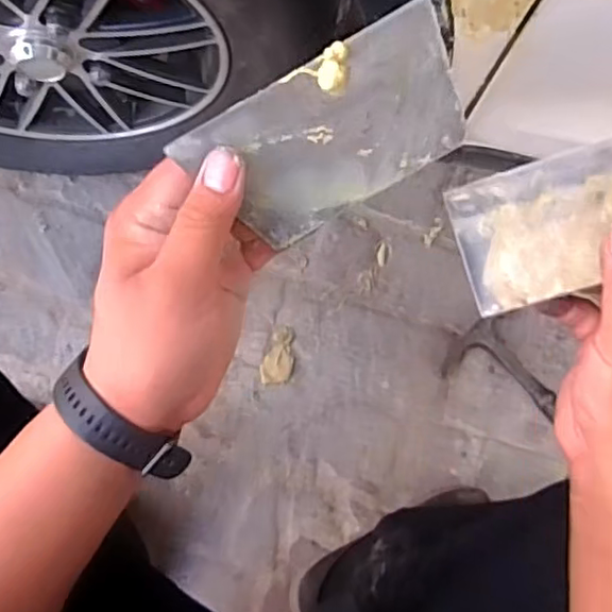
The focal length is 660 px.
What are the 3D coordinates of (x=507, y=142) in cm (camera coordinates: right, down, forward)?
(19.0, -15.4, 62.1)

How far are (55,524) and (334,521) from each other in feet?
1.920

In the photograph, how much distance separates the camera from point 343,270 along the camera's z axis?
0.914 m

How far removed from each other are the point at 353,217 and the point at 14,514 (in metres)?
0.696

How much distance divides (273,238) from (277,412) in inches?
22.02

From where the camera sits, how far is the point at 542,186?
361 millimetres

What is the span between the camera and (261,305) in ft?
2.918

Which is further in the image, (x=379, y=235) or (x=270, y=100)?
(x=379, y=235)

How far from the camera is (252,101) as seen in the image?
0.953ft

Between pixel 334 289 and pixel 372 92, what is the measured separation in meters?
0.610

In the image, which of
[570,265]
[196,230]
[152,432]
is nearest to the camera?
[196,230]

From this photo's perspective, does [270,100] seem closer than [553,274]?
Yes

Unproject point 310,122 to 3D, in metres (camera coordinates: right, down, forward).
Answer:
(0.002, -0.083, 0.301)

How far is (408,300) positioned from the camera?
92.3cm

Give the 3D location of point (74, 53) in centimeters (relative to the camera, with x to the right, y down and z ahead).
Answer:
(-22.3, -24.4, 64.6)

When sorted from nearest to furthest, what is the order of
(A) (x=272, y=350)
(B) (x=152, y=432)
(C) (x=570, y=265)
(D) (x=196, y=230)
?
(D) (x=196, y=230), (B) (x=152, y=432), (C) (x=570, y=265), (A) (x=272, y=350)

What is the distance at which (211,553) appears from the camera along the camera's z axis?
819mm

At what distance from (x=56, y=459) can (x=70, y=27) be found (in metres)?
0.442

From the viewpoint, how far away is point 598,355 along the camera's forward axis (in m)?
0.338

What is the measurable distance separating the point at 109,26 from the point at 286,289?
401mm

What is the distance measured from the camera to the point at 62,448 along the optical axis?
30.8 centimetres

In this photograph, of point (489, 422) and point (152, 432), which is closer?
point (152, 432)

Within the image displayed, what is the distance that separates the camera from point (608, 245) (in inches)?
13.66
